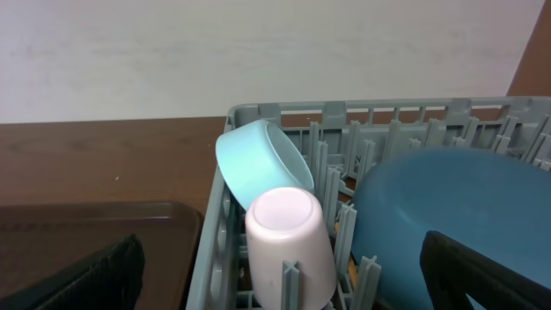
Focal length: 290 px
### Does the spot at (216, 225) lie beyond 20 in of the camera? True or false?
False

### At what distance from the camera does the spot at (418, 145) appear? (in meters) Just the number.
0.315

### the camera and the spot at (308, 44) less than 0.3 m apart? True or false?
False

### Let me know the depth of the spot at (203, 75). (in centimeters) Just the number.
56.6

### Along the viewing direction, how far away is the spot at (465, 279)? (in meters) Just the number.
0.074

